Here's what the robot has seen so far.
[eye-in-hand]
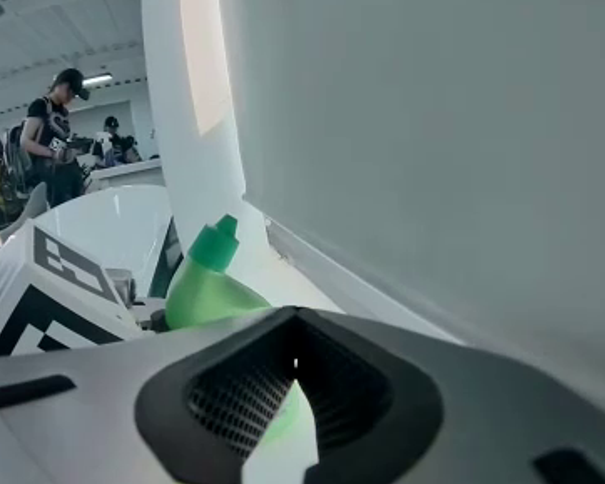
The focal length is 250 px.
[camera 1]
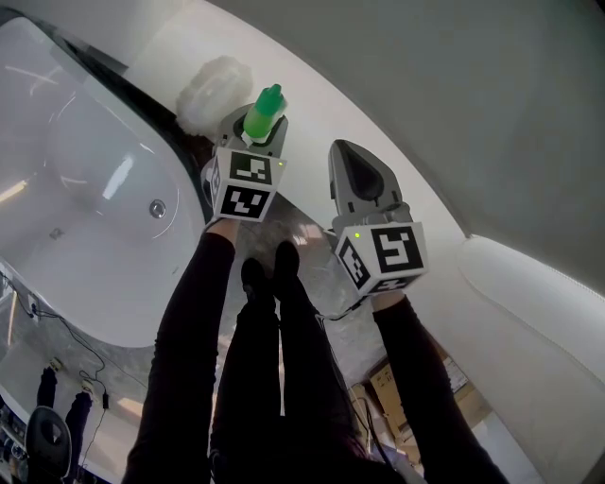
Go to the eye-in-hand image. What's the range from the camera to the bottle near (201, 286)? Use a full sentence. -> Judging by eye, the bottle near (201, 286) is 18.1 centimeters from the camera.
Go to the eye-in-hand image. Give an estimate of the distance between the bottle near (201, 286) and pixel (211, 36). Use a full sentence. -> The bottle near (201, 286) and pixel (211, 36) sit about 53.8 centimeters from each other.
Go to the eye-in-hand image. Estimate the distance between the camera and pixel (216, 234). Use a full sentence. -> The camera depth at pixel (216, 234) is 18.5 centimeters.
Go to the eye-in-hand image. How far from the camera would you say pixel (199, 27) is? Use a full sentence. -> The depth of pixel (199, 27) is 39.6 centimeters.
